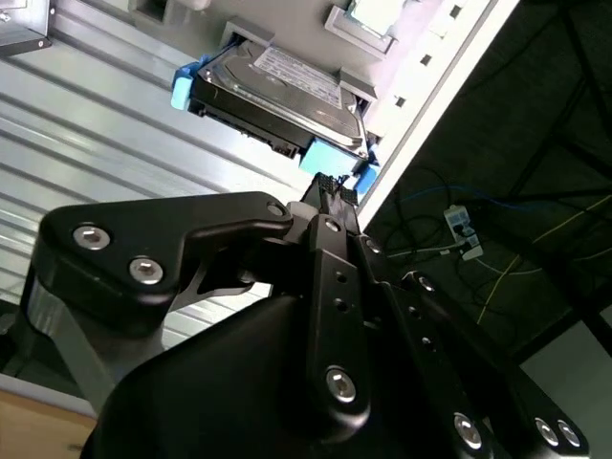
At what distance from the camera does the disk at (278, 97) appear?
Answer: From the viewpoint of this photo, the disk at (278, 97) is 0.203 m away.
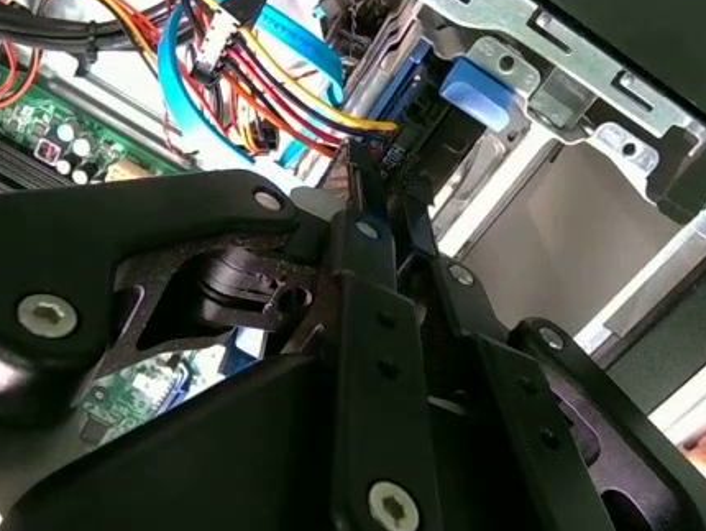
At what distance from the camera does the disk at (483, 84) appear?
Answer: From the viewpoint of this photo, the disk at (483, 84) is 0.147 m away.
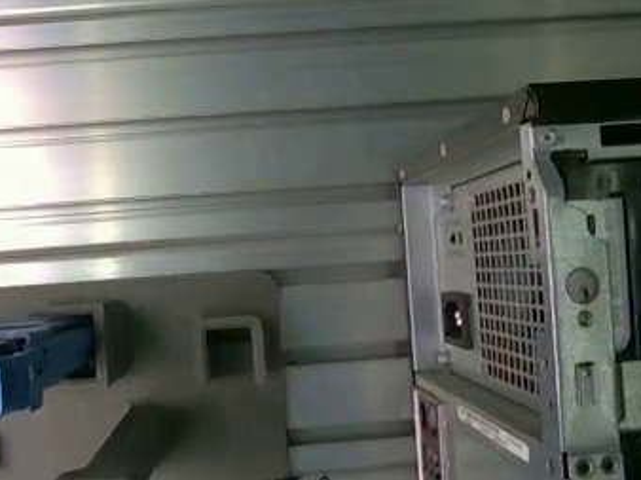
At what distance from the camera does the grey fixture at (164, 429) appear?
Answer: From the viewpoint of this photo, the grey fixture at (164, 429) is 0.356 m away.
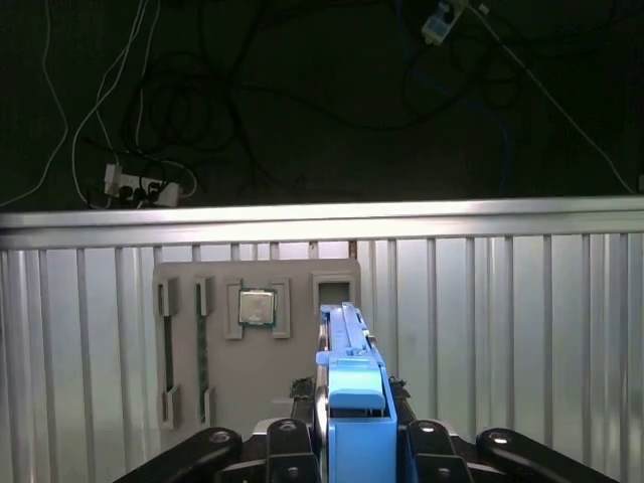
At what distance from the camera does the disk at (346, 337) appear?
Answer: From the viewpoint of this photo, the disk at (346, 337) is 0.179 m away.
